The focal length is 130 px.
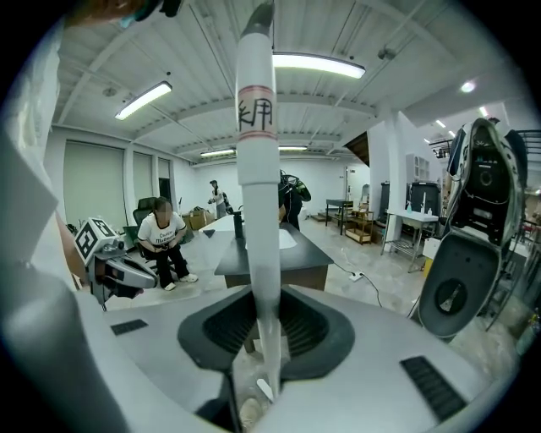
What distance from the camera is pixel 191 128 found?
7.816 ft

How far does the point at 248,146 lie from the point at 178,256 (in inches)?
73.30

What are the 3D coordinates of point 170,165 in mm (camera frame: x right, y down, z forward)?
(-3334, -1894, 3431)

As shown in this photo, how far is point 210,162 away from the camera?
4.271m

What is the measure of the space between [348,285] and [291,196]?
1343mm

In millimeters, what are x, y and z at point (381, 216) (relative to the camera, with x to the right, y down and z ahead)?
(2492, -137, 2349)

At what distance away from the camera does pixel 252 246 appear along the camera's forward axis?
7.6 cm

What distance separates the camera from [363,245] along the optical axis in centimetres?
217.1

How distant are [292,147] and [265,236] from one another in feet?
14.233

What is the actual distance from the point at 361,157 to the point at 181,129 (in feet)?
17.459

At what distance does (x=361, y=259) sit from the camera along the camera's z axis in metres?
1.722

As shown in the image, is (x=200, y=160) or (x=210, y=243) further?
(x=200, y=160)

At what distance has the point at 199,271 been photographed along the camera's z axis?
1.658 metres

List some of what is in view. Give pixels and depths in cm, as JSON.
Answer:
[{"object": "upright broom", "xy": [256, 212], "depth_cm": 7.0}]

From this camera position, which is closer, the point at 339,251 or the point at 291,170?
the point at 339,251

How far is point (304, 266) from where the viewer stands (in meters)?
0.483

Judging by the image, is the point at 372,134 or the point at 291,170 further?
the point at 291,170

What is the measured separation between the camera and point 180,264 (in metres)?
1.433
